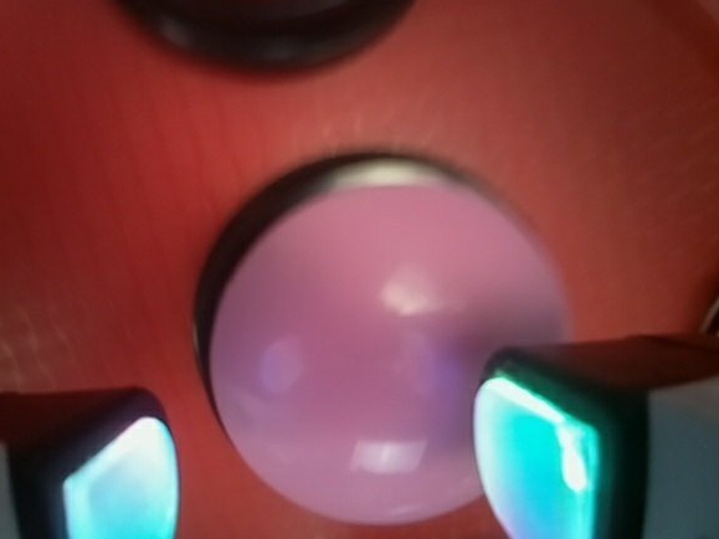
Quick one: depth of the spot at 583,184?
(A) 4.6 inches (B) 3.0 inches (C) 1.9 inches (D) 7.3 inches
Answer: (A)
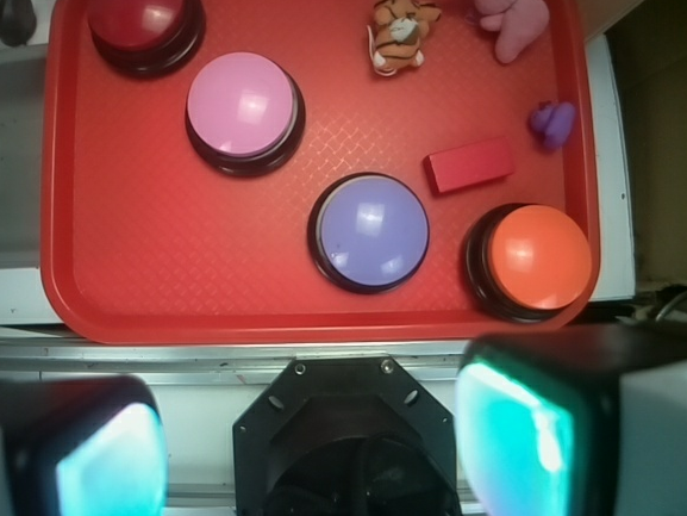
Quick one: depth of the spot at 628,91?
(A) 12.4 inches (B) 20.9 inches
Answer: (A)
